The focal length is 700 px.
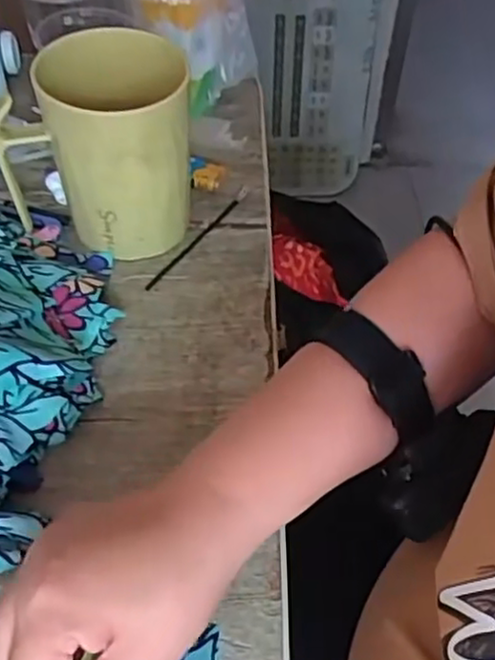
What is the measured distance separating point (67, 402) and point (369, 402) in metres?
0.158

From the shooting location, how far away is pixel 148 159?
1.315 feet

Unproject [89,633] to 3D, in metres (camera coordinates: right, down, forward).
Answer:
(-0.058, 0.111, 0.246)

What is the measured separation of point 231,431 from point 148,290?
6.47 inches

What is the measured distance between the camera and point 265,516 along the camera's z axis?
0.913 feet

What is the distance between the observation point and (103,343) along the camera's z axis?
15.88 inches

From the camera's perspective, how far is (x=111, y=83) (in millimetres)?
436

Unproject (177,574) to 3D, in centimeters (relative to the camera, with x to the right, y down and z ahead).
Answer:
(-2.6, 9.2, 25.5)

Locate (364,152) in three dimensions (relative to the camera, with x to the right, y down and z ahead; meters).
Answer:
(0.263, -0.391, 1.601)

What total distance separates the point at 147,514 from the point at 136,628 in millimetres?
42

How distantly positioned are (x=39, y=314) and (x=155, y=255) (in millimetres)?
99

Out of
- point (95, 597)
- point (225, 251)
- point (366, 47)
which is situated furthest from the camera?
point (366, 47)

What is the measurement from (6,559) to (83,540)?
0.075m

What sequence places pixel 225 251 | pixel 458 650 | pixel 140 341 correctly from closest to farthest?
pixel 458 650
pixel 140 341
pixel 225 251

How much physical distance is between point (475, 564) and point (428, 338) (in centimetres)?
12.0

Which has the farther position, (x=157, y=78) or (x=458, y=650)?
(x=157, y=78)

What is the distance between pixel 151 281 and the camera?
0.441 meters

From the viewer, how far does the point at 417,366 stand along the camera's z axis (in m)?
0.302

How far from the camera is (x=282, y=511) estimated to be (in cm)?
28.3

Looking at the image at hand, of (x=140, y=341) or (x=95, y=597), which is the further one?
(x=140, y=341)

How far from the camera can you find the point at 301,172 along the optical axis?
61.16 inches

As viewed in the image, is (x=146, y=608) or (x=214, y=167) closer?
(x=146, y=608)

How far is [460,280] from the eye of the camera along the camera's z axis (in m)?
0.314
